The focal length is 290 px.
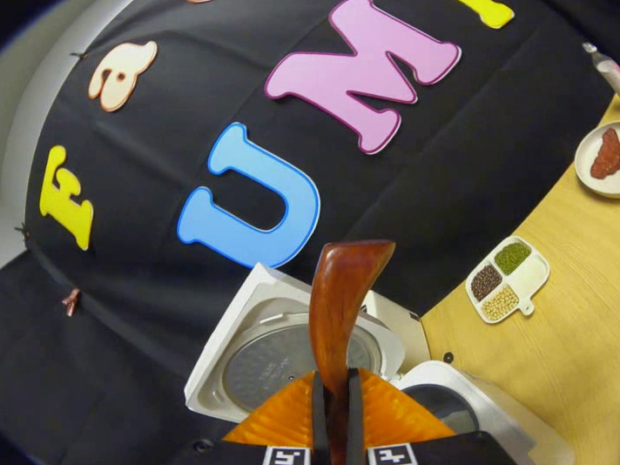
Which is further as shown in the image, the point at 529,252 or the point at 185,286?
the point at 185,286

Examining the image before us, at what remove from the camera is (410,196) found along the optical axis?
56.0cm

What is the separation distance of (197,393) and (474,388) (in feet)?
0.991

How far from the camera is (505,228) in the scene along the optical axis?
0.557m

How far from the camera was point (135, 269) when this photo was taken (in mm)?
632

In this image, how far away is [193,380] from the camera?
0.843ft

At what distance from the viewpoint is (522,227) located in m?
0.450

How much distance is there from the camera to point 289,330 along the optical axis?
0.258 meters

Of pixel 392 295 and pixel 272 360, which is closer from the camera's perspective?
pixel 272 360

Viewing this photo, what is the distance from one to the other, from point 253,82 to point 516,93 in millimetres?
586

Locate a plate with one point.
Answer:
(617, 160)

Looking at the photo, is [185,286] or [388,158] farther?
[185,286]

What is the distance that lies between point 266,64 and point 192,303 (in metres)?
0.659

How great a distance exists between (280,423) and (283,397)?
21 millimetres

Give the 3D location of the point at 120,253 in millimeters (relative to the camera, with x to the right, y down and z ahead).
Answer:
(-519, 56, 625)

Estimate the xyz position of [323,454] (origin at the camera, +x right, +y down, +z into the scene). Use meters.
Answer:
(0.002, 0.076, 0.058)

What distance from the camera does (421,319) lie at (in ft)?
1.959

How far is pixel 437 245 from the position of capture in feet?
1.944
